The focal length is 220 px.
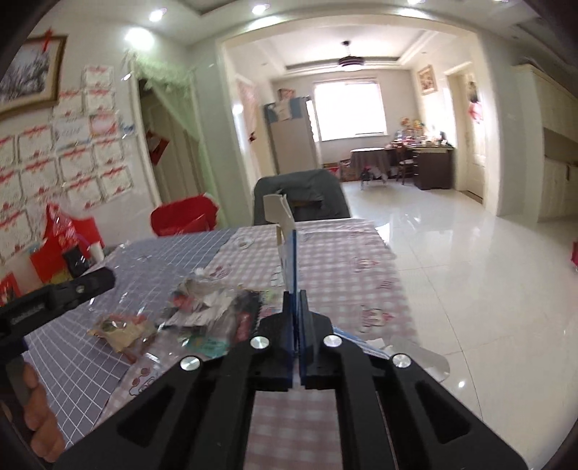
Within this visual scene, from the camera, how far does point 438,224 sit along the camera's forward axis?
2.045 metres

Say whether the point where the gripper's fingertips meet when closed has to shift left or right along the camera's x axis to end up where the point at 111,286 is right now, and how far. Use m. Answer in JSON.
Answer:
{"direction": "left", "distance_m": 0.144}

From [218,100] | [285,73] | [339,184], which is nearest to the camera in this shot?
[339,184]

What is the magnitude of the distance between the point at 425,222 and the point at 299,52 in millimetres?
3499

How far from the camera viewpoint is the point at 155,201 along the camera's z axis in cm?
147.1

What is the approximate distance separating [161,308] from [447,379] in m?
1.127

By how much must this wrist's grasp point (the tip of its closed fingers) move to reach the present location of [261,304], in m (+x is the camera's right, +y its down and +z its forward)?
(-0.050, 0.067, 0.231)

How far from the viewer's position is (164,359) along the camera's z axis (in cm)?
26.6

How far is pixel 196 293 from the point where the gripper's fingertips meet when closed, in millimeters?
306

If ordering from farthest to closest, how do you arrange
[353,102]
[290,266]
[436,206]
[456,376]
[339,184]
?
[353,102], [436,206], [339,184], [456,376], [290,266]

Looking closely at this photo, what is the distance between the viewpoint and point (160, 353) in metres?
0.279

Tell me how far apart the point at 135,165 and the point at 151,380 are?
1.584 metres

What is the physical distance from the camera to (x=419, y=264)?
4.997ft

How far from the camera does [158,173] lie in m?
2.150

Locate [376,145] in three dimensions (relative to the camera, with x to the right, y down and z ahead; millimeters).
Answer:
(1929, -2159, 4371)

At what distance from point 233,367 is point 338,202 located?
1133 millimetres

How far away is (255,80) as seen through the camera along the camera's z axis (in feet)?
10.407

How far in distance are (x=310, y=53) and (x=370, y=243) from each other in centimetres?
422.0

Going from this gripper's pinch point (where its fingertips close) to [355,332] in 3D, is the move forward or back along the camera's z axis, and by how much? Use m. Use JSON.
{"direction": "forward", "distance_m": 0.141}

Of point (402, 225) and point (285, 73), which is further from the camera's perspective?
point (285, 73)

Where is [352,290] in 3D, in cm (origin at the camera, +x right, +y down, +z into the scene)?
(10.2, 7.9, 35.3)

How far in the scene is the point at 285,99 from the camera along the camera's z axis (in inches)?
132.75

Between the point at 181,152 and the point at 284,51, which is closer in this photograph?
the point at 181,152

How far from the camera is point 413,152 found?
128.13 inches

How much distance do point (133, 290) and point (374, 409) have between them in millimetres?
621

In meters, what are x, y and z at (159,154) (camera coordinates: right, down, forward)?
(-1.484, -0.996, 2.044)

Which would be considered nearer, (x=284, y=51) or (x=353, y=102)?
(x=284, y=51)
